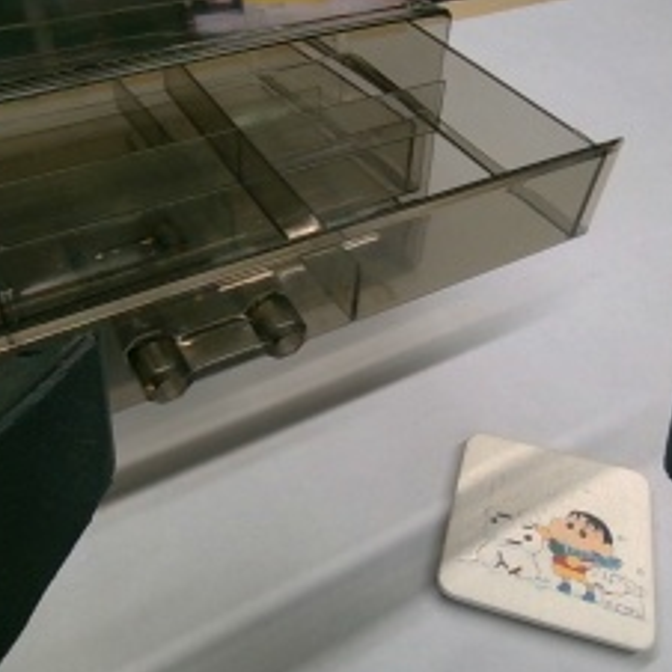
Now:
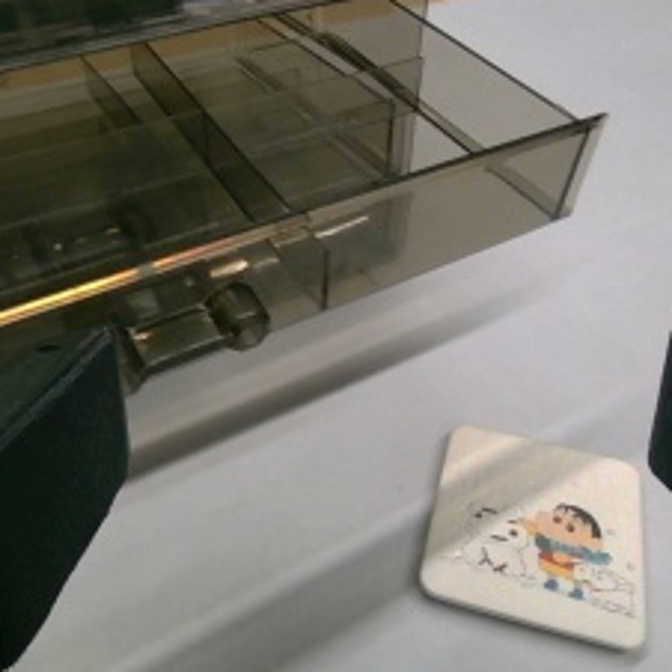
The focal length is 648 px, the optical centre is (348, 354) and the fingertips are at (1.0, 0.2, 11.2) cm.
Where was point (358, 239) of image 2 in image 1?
[382, 253]
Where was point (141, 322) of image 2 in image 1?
[185, 330]
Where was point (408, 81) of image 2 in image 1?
[430, 103]
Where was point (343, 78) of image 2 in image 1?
[367, 99]
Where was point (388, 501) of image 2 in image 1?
[406, 505]
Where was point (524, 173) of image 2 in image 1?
[543, 194]
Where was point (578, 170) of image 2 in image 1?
[594, 192]
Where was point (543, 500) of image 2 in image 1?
[557, 506]
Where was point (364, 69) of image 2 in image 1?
[388, 91]
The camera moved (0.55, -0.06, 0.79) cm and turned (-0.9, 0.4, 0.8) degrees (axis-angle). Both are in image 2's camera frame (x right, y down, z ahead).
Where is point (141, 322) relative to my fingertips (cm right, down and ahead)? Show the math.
In image 1: (185, 330)
Lens distortion: small
With the camera's turn undone = (185, 330) rotated by (0.9, -0.4, -0.8) degrees = (180, 322)
Shift in x = 180 - 141 = 39 px
Pixels from centre = 180 - 348 = -168 px
Depth = (focal length * move right - pixels from centre * move ahead) / shift = (648 * 0.55 - (-168) * 0.79) / 39 = (356.4 - (-132.72)) / 39 = 489.12 / 39 = 12.5 cm
Right of the camera = (x - centre x) * depth / focal length = (141 - 348) * 12.5 / 648 = -4.0 cm
Down from the camera = (y - centre y) * depth / focal length = (322 - 354) * 12.5 / 648 = -0.6 cm
Offset = (right, down, depth) - fingertips = (-4.0, -0.6, 12.5) - (1.0, 0.2, 11.2) = (-5.0, -0.8, 1.3) cm
Between the fingers? no
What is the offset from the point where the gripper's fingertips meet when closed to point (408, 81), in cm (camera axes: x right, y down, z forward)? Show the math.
In image 1: (430, 103)
Lens distortion: small
With the camera's turn undone = (430, 103) rotated by (0.9, -0.4, -0.8) degrees = (422, 90)
Shift in x = 422 - 408 = 14 px
Pixels from centre = 422 - 348 = 74 px
Depth = (focal length * move right - pixels from centre * move ahead) / shift = (648 * 0.55 - 74 * 0.79) / 14 = (356.4 - 58.46) / 14 = 297.94 / 14 = 21.3 cm
Right of the camera = (x - centre x) * depth / focal length = (408 - 348) * 21.3 / 648 = 2.0 cm
Down from the camera = (y - centre y) * depth / focal length = (81 - 354) * 21.3 / 648 = -9.0 cm
Offset = (right, down, depth) - fingertips = (2.0, -9.0, 21.3) - (1.0, 0.2, 11.2) = (1.0, -9.2, 10.1) cm
Between the fingers? no
